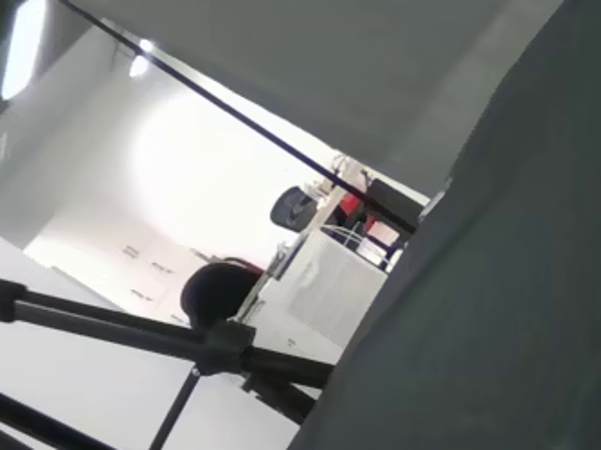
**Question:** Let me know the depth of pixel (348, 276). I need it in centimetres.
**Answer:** approximately 280.9 centimetres

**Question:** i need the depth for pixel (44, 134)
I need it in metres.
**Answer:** approximately 6.914 metres

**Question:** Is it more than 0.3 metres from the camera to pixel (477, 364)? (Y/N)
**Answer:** Y

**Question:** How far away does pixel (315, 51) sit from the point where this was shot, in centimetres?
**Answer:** approximately 221.3 centimetres

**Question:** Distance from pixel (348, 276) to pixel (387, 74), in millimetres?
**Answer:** approximately 756 millimetres

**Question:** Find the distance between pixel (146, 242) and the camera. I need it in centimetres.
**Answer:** approximately 674.2 centimetres

